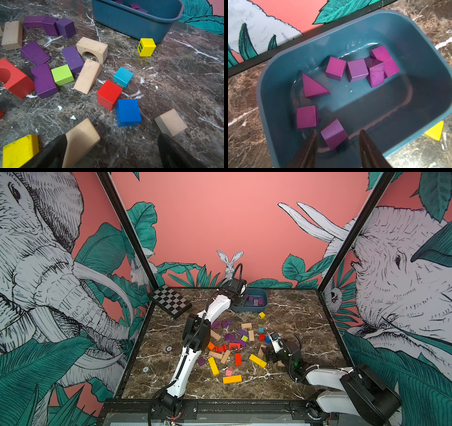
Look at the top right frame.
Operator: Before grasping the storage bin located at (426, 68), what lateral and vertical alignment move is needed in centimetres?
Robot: 13.9 centimeters to the right and 3.9 centimeters up, then it's aligned.
